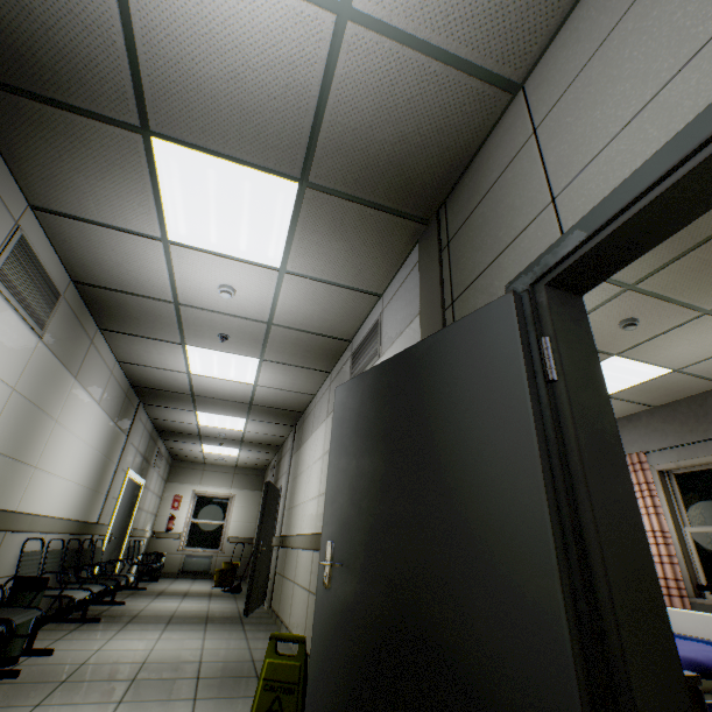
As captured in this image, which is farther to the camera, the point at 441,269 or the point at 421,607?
the point at 441,269

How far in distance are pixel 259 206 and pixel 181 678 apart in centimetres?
394

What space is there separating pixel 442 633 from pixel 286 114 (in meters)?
2.66

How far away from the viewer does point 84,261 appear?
11.6 ft

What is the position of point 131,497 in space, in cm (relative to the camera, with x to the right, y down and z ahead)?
(-472, 296, 793)

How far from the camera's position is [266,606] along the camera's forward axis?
267 inches

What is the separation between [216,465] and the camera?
12.7 metres

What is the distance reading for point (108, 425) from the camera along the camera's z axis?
18.9 feet

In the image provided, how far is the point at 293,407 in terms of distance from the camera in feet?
22.6

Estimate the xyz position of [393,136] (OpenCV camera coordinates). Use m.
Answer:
(0.23, -1.34, 2.27)

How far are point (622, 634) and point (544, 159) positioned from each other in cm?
180

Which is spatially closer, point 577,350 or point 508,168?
point 577,350

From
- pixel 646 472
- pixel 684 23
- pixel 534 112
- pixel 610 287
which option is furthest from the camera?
pixel 646 472

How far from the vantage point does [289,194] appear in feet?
8.82

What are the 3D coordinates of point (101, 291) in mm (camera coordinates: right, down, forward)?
(-2668, -676, 3951)

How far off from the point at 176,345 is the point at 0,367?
199 centimetres

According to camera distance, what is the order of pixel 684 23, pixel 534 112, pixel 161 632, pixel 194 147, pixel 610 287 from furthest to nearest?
pixel 161 632 > pixel 610 287 > pixel 194 147 > pixel 534 112 > pixel 684 23

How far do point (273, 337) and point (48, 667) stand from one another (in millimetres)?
3595

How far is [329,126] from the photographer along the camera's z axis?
2.23 m

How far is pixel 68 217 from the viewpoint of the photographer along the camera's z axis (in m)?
3.05

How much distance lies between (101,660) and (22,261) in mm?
3643

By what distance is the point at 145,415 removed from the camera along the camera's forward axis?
25.4 feet

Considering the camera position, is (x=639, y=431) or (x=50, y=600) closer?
(x=50, y=600)
